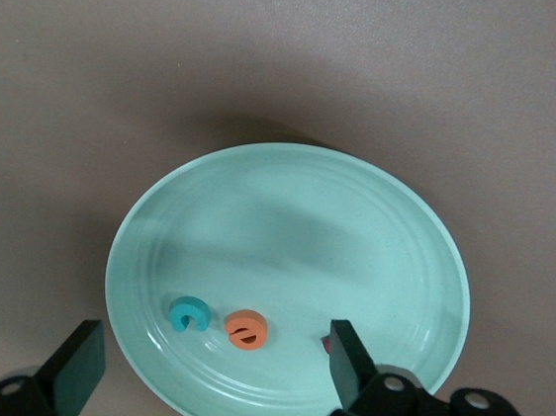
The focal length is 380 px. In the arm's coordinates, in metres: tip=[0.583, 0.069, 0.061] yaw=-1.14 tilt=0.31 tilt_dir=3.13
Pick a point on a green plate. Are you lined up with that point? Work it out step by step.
Green plate: pixel (297, 233)
Spot straight below the gripper: (239, 249)
Error right in the picture: about 0.034 m
Error up in the picture: about 0.011 m
Picture right, in the arm's axes = (cos(yaw), sin(yaw)) = (cos(-1.14), sin(-1.14)) = (0.418, -0.909)
Picture up, in the arm's axes = (-sin(yaw), cos(yaw)) = (0.909, 0.418)
Move = error right * picture right + error up * picture up = 0.034 * (0.418, -0.909) + 0.011 * (0.909, 0.418) = (0.024, -0.026) m
Goal = tip + move = (0.583, 0.069) + (0.024, -0.026) = (0.607, 0.043) m
Length of the move = sqrt(0.024^2 + (-0.026)^2) = 0.035 m
Lined up (within 0.02 m)? 0.035 >= 0.02, so no
